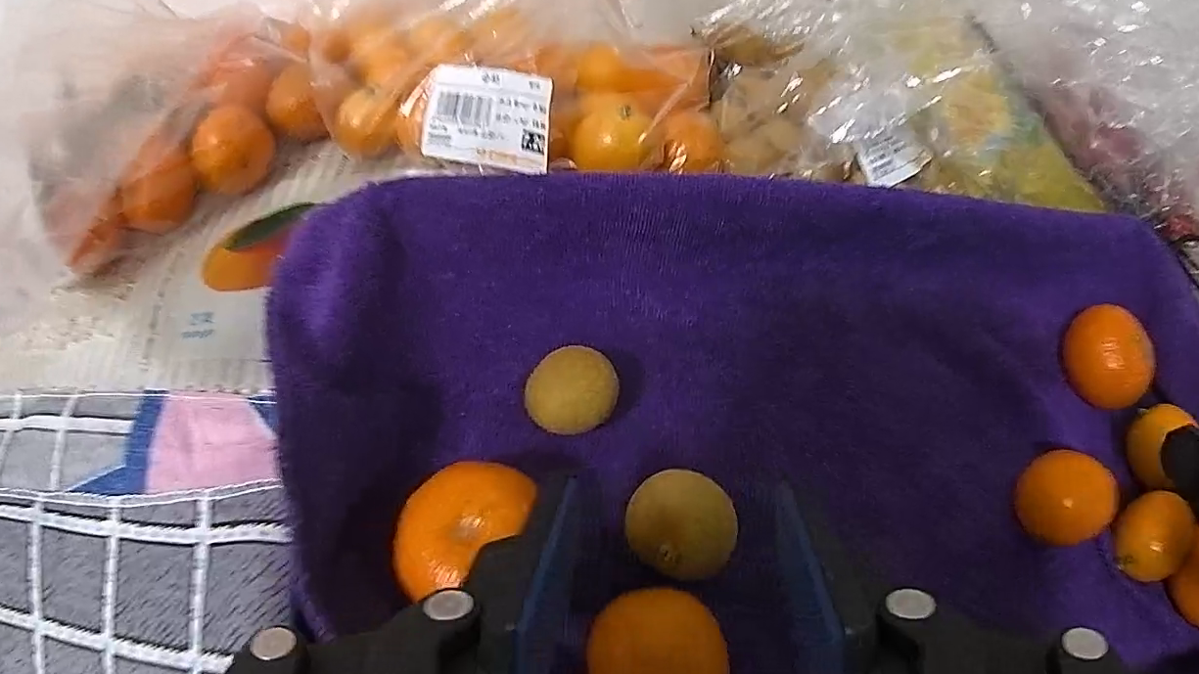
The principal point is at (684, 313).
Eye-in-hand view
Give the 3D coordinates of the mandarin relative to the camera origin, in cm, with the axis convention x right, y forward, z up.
(-4.7, 12.2, -4.1)
